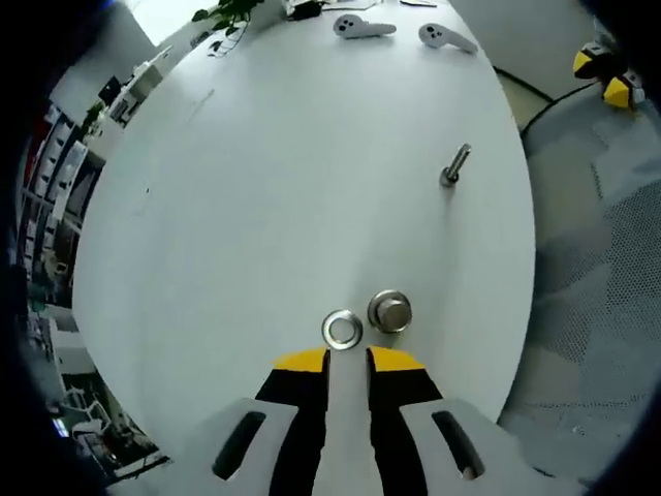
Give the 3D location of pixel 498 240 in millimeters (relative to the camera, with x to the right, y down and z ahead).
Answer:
(162, -11, 189)

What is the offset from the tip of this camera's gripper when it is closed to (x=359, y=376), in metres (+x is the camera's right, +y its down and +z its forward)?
(0.017, 0.065, 0.054)

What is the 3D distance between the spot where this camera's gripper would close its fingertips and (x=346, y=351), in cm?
7.3

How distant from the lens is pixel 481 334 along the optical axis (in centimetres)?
17.3

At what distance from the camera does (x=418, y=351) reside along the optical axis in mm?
177

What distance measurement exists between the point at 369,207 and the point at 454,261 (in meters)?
0.099

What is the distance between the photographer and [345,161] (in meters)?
0.225

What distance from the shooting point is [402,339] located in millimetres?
182

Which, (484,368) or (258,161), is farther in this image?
(258,161)

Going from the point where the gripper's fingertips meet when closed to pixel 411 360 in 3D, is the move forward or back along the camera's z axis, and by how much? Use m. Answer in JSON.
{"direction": "back", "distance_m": 0.036}

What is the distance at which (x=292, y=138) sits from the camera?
0.242m

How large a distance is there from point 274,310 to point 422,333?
14.2 centimetres

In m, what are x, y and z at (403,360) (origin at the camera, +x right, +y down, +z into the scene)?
(0.027, 0.050, 0.089)

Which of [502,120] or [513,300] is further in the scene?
[502,120]

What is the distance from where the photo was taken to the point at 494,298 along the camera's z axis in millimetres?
178

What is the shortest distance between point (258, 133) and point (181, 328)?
276 mm

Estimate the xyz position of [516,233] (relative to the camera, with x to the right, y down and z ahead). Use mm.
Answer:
(192, -20, 188)

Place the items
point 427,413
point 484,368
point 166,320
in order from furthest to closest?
point 166,320 > point 484,368 > point 427,413

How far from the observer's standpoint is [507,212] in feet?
0.634

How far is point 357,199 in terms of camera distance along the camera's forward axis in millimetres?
214

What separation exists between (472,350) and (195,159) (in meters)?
0.439

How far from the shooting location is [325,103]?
25.1 centimetres

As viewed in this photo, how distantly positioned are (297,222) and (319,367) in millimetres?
156

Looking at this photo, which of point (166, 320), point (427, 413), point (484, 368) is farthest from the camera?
point (166, 320)

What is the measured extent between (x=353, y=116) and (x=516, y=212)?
23.1cm

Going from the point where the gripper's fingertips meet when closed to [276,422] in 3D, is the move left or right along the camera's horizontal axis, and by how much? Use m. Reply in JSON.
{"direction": "left", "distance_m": 0.020}
